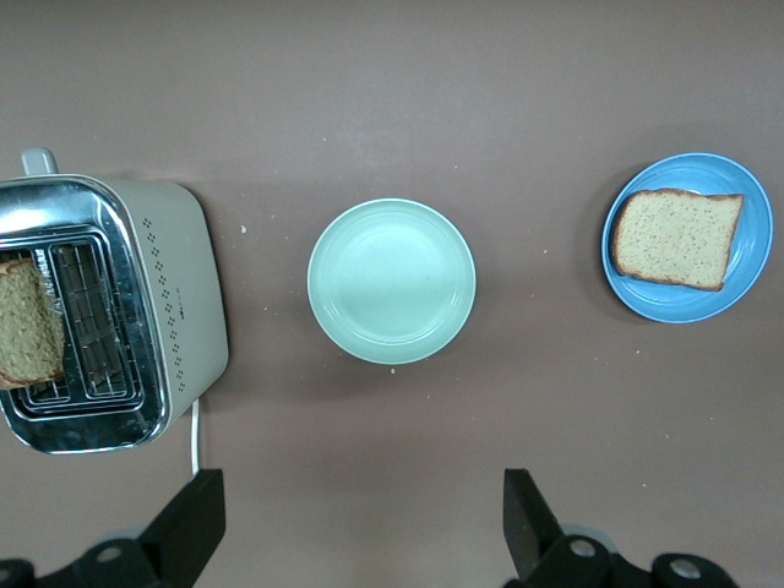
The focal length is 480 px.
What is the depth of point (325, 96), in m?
0.54
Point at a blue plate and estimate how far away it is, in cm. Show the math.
Pixel: (698, 172)
Opposite edges: (623, 301), (750, 174)
Span in the image = sqrt((750 - 623)^2 + (301 - 174)^2) = 180 px
Actual span: about 19.9 cm
Distance from the camera = focal length * actual span / span in the image = 480 * 19.9 / 180 = 53.1 cm
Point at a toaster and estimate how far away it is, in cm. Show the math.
Pixel: (120, 250)
Opposite edges: (113, 179), (113, 448)
Span in the image = 448 - 179 = 269 px
Actual span: about 24.4 cm
Distance from the camera = focal length * actual span / span in the image = 480 * 24.4 / 269 = 43.5 cm
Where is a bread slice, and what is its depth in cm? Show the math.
Pixel: (674, 233)
Opposite edges: (615, 225), (730, 243)
Span in the image = sqrt((730 - 615)^2 + (243 - 225)^2) = 116 px
Actual span: about 13.4 cm
Distance from the camera = focal length * actual span / span in the image = 480 * 13.4 / 116 = 55.4 cm
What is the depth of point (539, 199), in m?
0.57
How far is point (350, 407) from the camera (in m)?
0.62
